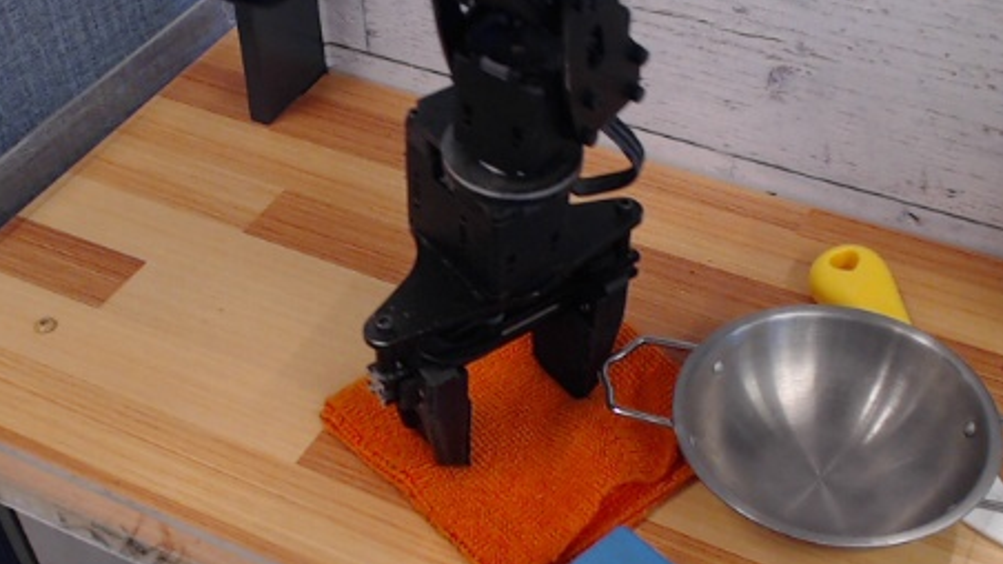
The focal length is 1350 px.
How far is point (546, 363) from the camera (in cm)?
46.8
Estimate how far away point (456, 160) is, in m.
0.37
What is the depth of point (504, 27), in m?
0.36
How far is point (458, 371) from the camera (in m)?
0.40
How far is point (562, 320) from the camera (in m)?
0.45
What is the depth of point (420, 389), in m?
0.40
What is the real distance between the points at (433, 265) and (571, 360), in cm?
7.0
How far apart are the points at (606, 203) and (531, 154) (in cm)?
7.6
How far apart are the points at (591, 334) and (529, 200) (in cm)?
8.2
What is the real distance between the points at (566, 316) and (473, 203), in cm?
7.7
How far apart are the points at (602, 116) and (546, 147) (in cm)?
1.8
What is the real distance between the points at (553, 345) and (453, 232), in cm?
7.8
